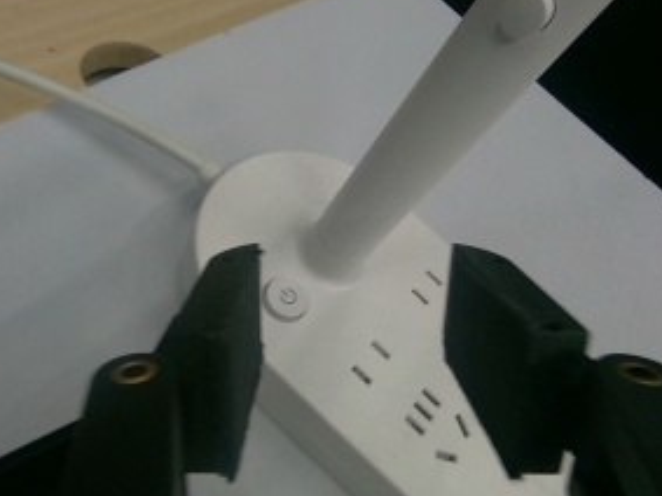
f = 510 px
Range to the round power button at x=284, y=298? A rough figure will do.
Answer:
Roughly 7 in.
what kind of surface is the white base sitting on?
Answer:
it's sitting on a plain, pale white or greyish surface.
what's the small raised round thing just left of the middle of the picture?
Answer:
it's a power button.
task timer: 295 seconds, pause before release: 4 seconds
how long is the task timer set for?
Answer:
the task timer is set for 295 seconds.
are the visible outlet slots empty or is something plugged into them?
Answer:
they're empty
